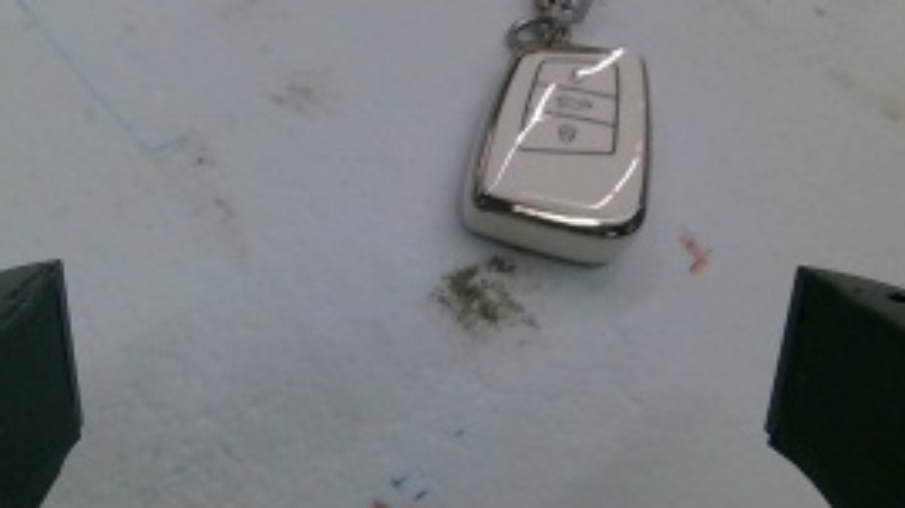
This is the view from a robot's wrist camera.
[request] I'm about to grab the key fob at pixel column 556, row 183. How wide is it in inches? Tell me briefly.
[reply] roughly 1.6 inches
[request] I'd like the distance from the camera to the key fob at pixel column 556, row 183. Give it in inches. Tell me briefly.
[reply] Close to 6.5 inches.
